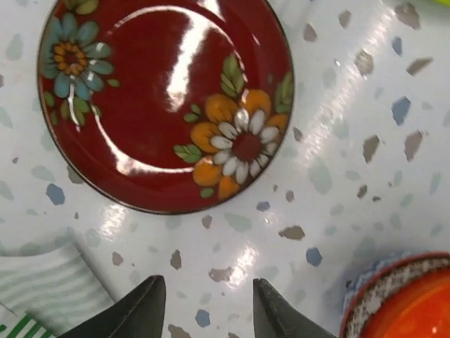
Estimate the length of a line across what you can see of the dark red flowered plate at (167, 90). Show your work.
Real size ≈ 15.7 cm
Edges: (42, 105), (291, 105)
Size in the image = 291 - 42 = 249 px
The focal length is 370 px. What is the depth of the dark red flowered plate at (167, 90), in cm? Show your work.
Depth = focal length · real size / size in the image = 370 · 15.7 / 249 = 23.3 cm
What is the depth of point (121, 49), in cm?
22.9
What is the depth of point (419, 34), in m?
0.240
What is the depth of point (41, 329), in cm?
27.4
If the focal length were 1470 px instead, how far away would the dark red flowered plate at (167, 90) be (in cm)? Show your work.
Depth = focal length · real size / size in the image = 1470 · 15.7 / 249 = 92.7 cm
